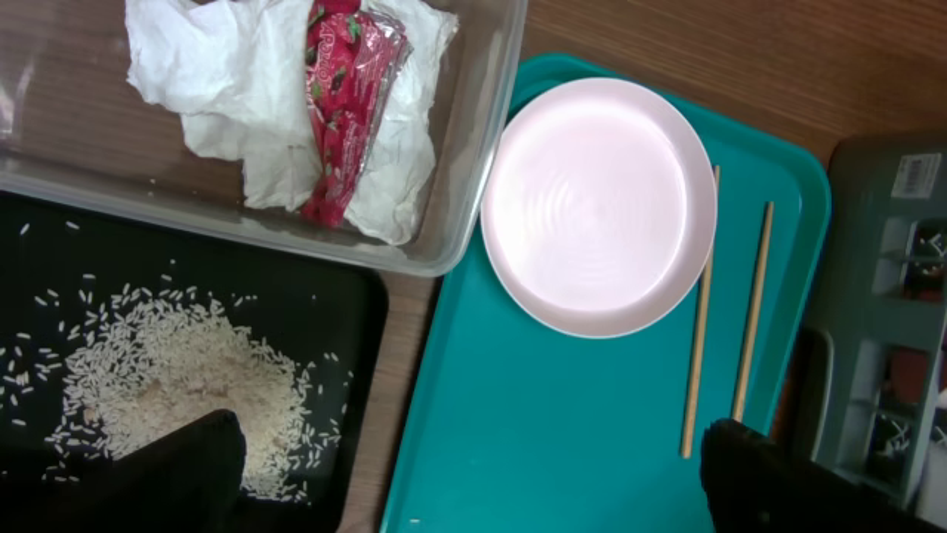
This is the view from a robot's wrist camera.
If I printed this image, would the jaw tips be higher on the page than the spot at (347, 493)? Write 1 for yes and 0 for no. 1
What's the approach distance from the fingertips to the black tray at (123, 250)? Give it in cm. 19.7
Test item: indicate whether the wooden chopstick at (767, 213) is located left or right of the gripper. right
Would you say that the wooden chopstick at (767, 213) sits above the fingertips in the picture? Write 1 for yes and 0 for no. 1
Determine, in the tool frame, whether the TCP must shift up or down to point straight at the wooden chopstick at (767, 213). down
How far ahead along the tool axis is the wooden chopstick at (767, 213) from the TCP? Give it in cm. 31.1
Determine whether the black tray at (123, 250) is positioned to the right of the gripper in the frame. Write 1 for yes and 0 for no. 0
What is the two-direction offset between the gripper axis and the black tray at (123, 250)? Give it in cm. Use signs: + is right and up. [-21.7, -4.8]
